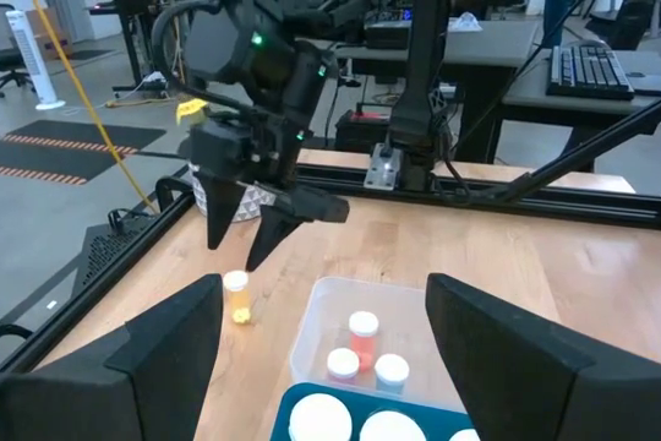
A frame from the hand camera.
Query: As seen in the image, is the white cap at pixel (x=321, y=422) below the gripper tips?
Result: yes
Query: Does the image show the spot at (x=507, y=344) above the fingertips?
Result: no
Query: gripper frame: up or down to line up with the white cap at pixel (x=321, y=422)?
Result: down
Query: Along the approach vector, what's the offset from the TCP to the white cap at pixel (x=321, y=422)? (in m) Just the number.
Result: 0.12
